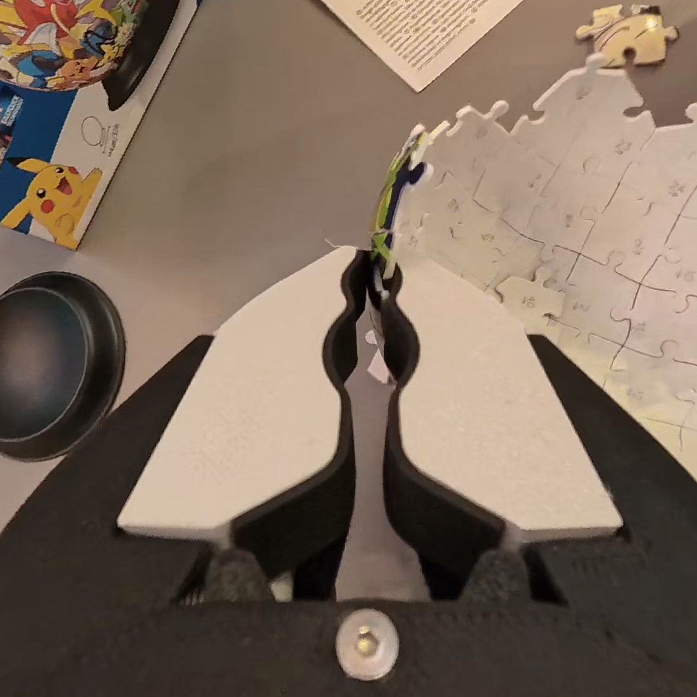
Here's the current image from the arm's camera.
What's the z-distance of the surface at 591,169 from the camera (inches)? 6 in
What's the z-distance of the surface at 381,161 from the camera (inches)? 9 in
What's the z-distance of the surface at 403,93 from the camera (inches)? 9 in
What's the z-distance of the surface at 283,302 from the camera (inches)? 4 in
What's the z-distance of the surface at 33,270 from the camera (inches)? 10 in
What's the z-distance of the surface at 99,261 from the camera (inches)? 10 in
